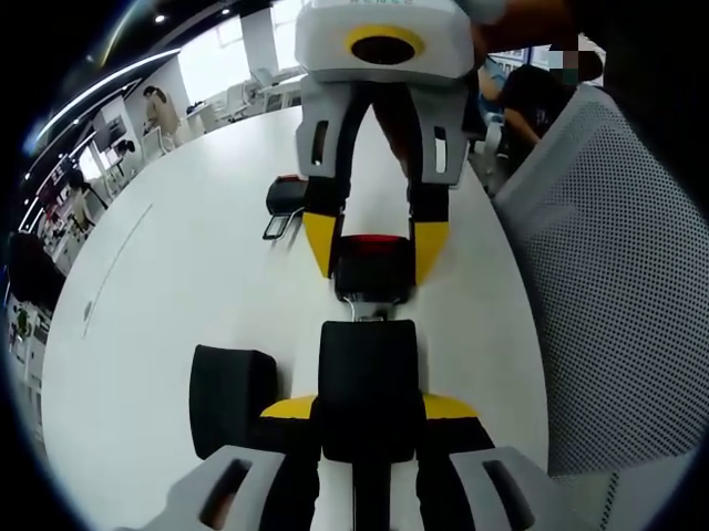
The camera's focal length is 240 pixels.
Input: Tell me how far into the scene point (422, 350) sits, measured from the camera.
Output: 14.2 cm
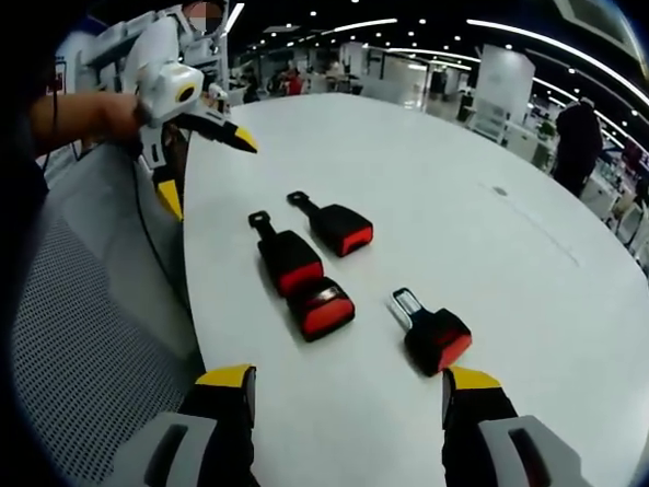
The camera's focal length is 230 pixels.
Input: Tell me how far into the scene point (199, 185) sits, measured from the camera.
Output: 43.4 cm
